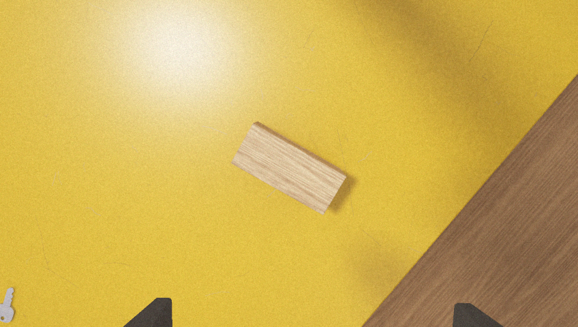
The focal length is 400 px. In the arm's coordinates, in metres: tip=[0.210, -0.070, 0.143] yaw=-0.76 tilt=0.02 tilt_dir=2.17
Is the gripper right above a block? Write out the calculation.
Block: pixel (289, 167)
Going straight down, the gripper lands at: (300, 186)
Error right in the picture ≈ -0.010 m
Error up in the picture ≈ 0.016 m
Picture right, in the arm's axes = (cos(yaw), sin(yaw)) = (cos(-0.76), sin(-0.76)) = (0.725, -0.689)
Picture up, in the arm's axes = (-sin(yaw), cos(yaw)) = (0.689, 0.725)
Move = error right × picture right + error up × picture up = -0.010 × (0.725, -0.689) + 0.016 × (0.689, 0.725) = (0.004, 0.018) m
New position = tip + move = (0.210, -0.070) + (0.004, 0.018) = (0.214, -0.052) m
Distance to move = √(0.004² + 0.018²) = 0.018 m
Lined up (within 0.02 m)? 0.018 < 0.02, so yes
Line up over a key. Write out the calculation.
Key: pixel (7, 306)
Going straight down, the gripper lands at: (300, 186)
Error right in the picture ≈ -0.287 m
Error up in the picture ≈ -0.138 m
Picture right, in the arm's axes = (cos(yaw), sin(yaw)) = (cos(-0.76), sin(-0.76)) = (0.725, -0.689)
Picture up, in the arm's axes = (-sin(yaw), cos(yaw)) = (0.689, 0.725)
Move = error right × picture right + error up × picture up = -0.287 × (0.725, -0.689) + (-0.138) × (0.689, 0.725) = (-0.303, 0.098) m
New position = tip + move = (0.210, -0.070) + (-0.303, 0.098) = (-0.093, 0.028) m
Distance to move = √((-0.303)² + 0.098²) = 0.318 m
Lined up before moving (within 0.02 m)? 0.318 ≥ 0.02, so no
